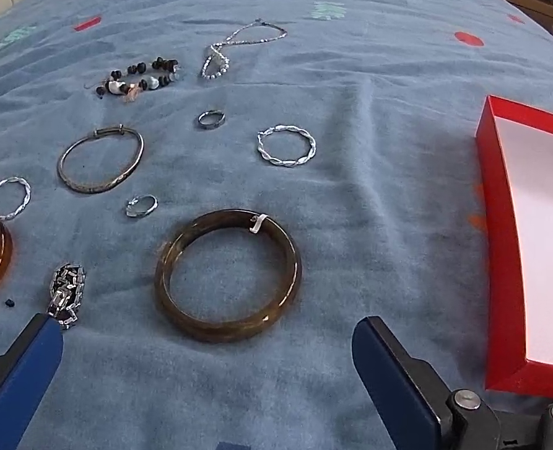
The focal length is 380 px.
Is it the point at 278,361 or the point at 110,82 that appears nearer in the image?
the point at 278,361

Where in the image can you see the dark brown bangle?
(228,276)

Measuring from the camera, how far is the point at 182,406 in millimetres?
148

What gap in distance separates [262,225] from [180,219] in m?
0.050

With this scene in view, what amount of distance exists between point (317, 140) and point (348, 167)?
35mm

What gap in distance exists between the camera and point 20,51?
417 millimetres

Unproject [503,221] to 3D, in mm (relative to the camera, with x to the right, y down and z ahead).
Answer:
(125, -1, 182)

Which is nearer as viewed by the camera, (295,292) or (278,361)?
(278,361)

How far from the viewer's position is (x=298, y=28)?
0.406 metres

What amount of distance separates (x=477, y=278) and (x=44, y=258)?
9.89 inches

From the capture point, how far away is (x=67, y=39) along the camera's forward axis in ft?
1.355

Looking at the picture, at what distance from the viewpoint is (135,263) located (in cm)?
19.9

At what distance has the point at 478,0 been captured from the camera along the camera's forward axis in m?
0.620

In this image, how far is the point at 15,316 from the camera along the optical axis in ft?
0.571

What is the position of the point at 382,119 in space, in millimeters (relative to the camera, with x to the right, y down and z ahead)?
(82, -78, 275)

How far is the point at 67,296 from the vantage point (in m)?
0.184

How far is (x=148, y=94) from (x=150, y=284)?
19.2 centimetres

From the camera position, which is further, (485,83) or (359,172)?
(485,83)
